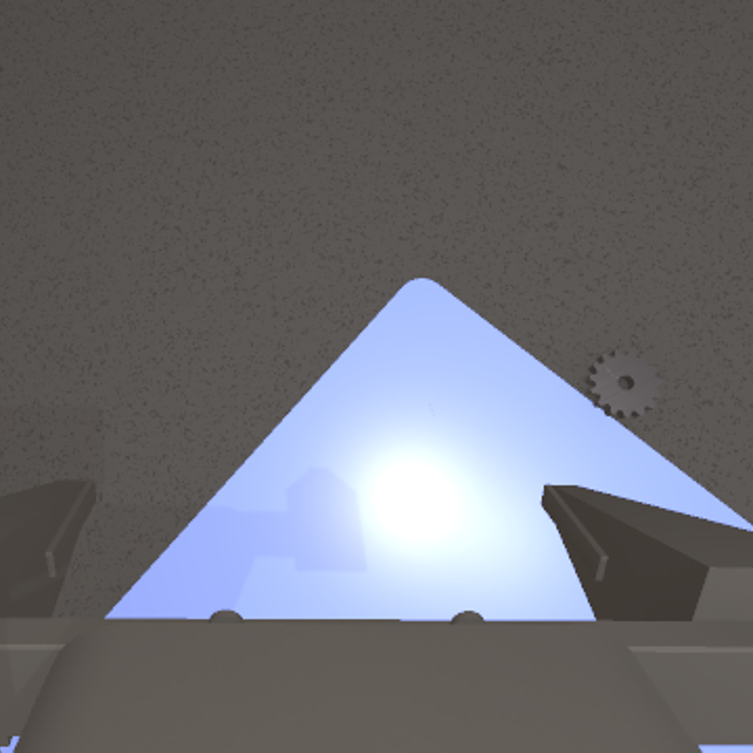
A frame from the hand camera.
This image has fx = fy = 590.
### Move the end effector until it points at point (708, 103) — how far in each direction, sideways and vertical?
Right 25.3 cm, then up 10.1 cm.

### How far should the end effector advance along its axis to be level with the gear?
18.2 cm.

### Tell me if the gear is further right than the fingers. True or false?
True.

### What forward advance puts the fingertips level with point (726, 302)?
20.7 cm.

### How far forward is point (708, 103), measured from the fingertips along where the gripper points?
27.7 cm.

